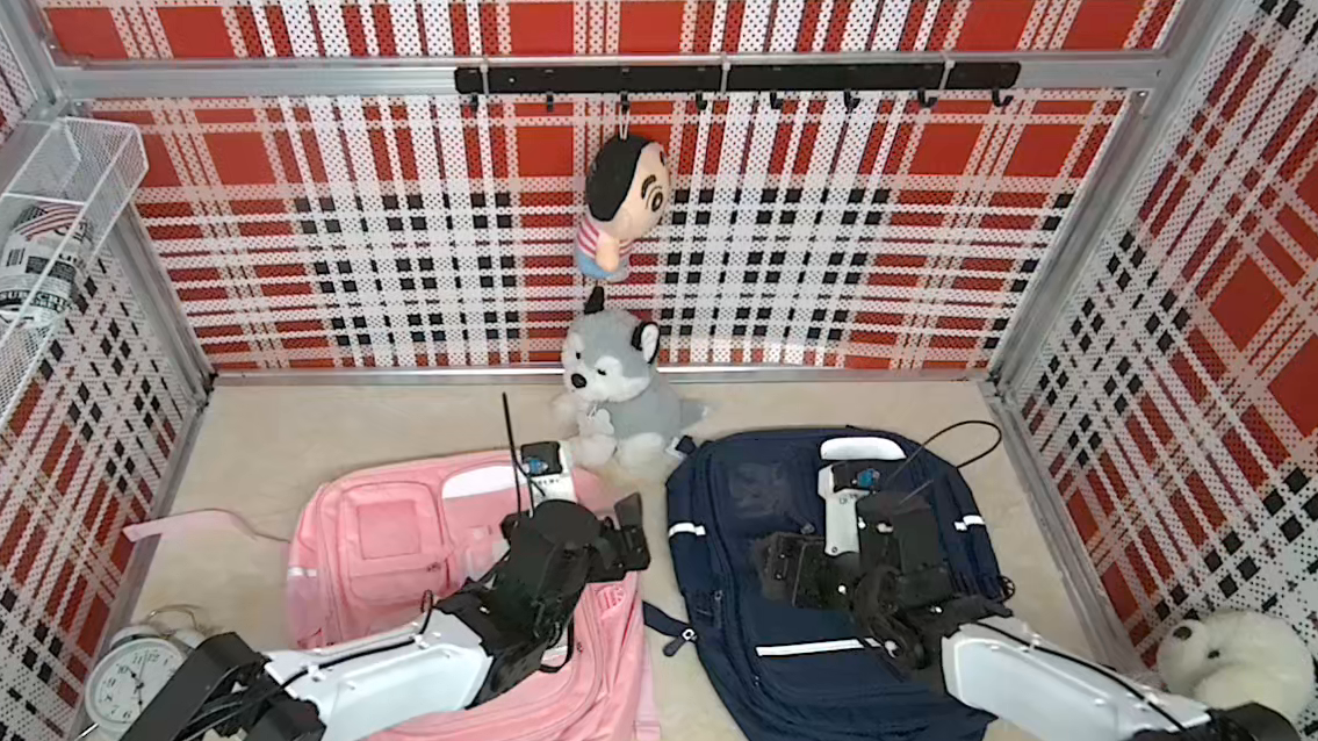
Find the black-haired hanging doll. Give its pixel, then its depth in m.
(629, 174), 0.920 m
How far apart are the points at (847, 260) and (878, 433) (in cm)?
24.3
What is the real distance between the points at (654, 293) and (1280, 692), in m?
0.81
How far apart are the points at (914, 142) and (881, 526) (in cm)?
55.2
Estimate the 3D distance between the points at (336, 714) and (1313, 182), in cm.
93.9
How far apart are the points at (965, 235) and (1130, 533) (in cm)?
42.0
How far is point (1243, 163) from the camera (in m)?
0.84
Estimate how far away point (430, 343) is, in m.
1.26
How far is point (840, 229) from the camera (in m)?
1.11
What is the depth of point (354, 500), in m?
1.00
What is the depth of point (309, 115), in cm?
96.7
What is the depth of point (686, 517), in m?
1.04
